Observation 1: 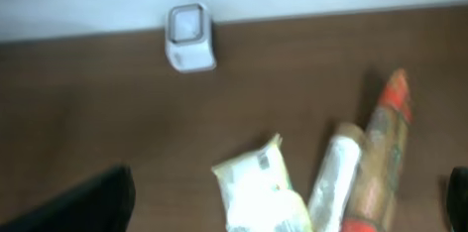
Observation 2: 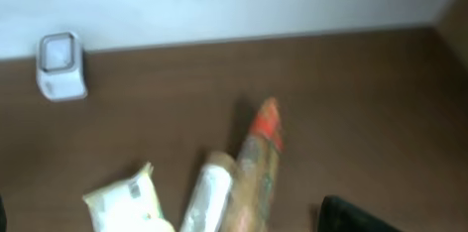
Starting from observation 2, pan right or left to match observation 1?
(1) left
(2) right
1
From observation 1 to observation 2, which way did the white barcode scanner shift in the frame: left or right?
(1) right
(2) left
2
